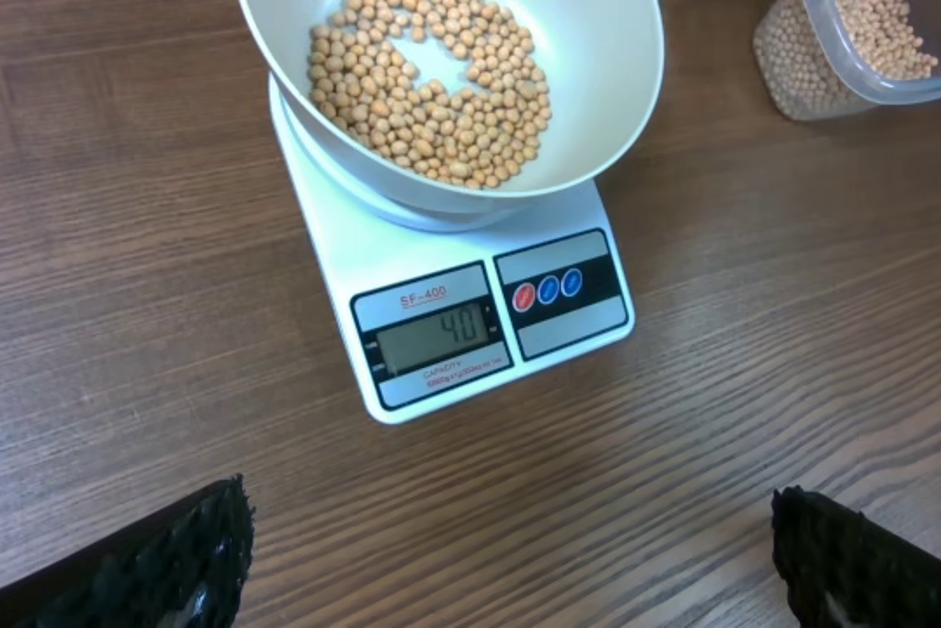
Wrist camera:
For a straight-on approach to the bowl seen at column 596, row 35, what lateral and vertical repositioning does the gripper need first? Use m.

Right: 0.03 m and up: 0.07 m

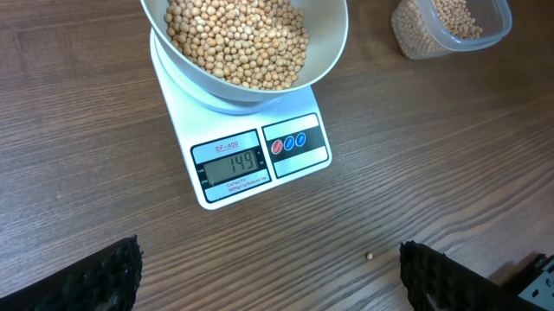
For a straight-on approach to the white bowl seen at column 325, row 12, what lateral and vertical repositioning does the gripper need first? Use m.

Right: 0.04 m and up: 0.08 m

